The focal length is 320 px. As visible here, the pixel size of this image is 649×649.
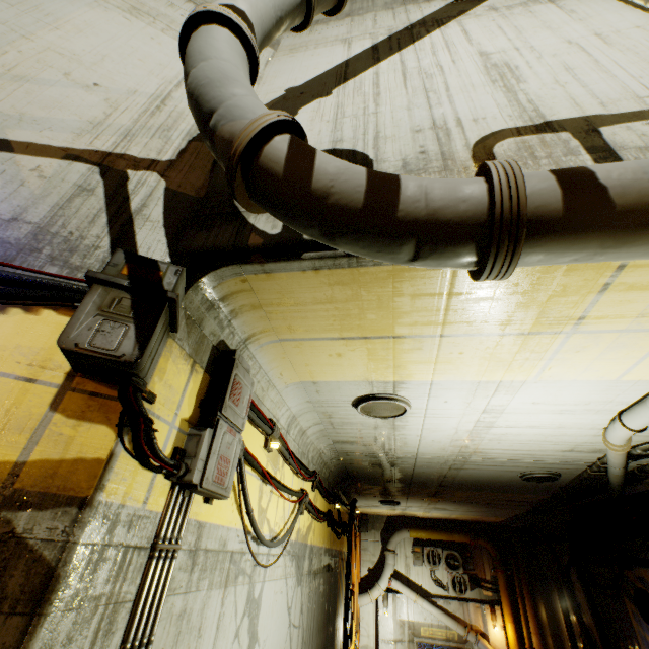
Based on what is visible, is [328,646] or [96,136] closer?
[96,136]

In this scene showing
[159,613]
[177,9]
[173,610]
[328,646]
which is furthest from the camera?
[328,646]

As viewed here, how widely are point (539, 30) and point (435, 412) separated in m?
5.38

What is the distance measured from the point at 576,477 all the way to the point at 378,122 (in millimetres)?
8734

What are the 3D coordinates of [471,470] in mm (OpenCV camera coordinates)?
(3508, 3484, 7770)

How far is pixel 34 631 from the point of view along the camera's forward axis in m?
1.46

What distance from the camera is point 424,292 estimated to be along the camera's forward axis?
2832 millimetres

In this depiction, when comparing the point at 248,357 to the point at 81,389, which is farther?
the point at 248,357

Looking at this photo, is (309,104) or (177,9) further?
(177,9)

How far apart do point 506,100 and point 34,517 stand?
4.97m

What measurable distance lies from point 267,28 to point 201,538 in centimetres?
462

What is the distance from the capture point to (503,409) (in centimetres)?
472

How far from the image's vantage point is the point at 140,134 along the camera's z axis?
3318 mm

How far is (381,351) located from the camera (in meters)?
3.69

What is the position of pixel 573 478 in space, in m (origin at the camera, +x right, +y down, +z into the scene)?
(5.84, 3.60, 7.61)

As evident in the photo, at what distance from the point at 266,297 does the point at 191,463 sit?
1.51 metres

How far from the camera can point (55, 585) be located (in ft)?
5.10

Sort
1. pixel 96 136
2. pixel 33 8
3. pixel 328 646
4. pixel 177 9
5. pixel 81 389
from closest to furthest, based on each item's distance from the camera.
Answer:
pixel 81 389 → pixel 96 136 → pixel 33 8 → pixel 177 9 → pixel 328 646

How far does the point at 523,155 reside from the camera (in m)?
2.74

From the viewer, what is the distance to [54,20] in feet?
11.9

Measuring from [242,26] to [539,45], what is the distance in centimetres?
375

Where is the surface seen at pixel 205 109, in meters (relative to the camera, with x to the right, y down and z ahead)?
(-0.79, -1.44, 2.16)

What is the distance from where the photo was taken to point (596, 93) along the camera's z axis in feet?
10.2
